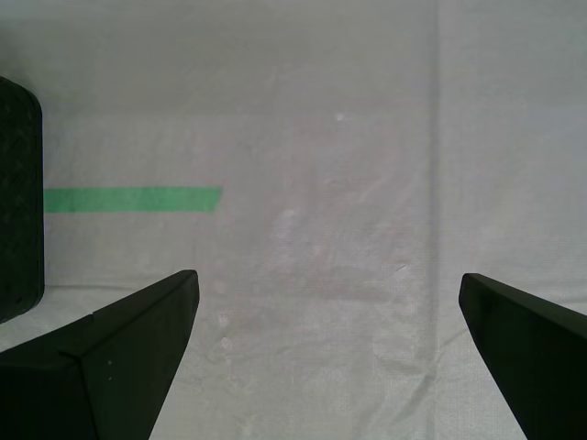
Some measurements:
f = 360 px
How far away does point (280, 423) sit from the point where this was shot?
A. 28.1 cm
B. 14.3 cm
A
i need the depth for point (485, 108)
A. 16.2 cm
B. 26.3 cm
B
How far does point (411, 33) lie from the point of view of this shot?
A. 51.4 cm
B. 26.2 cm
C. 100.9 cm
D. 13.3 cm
B
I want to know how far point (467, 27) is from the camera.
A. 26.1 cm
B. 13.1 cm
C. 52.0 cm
A
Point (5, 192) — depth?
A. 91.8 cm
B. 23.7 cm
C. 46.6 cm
B
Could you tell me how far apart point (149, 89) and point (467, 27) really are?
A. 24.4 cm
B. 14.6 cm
A
